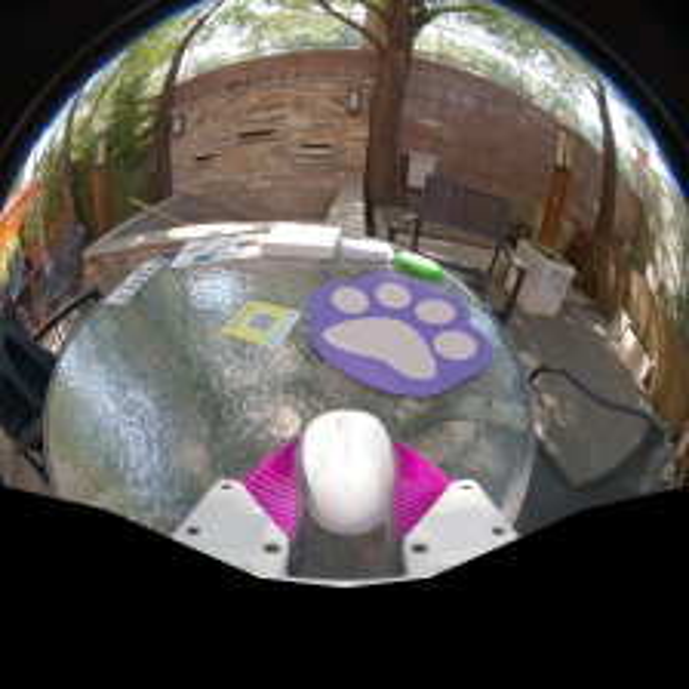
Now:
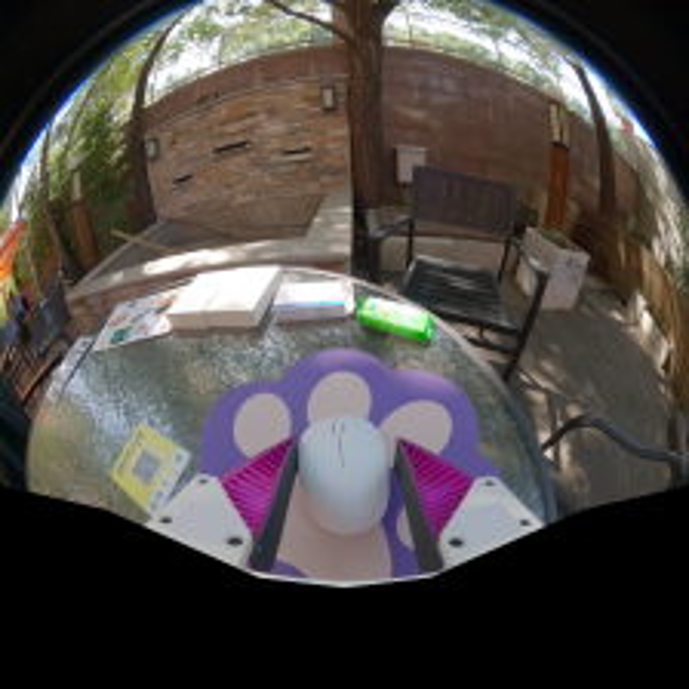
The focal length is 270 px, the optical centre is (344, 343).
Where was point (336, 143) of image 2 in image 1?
[355, 143]
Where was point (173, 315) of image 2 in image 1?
[266, 244]
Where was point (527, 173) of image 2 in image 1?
[528, 191]
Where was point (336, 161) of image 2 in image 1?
[352, 160]
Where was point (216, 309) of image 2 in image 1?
[304, 243]
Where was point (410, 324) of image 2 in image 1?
[429, 267]
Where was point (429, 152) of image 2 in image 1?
[438, 162]
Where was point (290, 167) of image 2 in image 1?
[309, 160]
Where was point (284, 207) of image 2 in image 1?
[298, 196]
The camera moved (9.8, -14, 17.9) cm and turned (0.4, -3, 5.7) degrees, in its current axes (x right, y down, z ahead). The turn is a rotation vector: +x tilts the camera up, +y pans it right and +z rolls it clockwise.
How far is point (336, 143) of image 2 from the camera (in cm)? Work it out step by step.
In image 1: (355, 143)
Lens distortion: too large to triangulate
Depth ≈ 218.3 cm
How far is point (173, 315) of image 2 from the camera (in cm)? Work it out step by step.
In image 1: (266, 244)
Lens distortion: too large to triangulate
Depth ≈ 33.5 cm
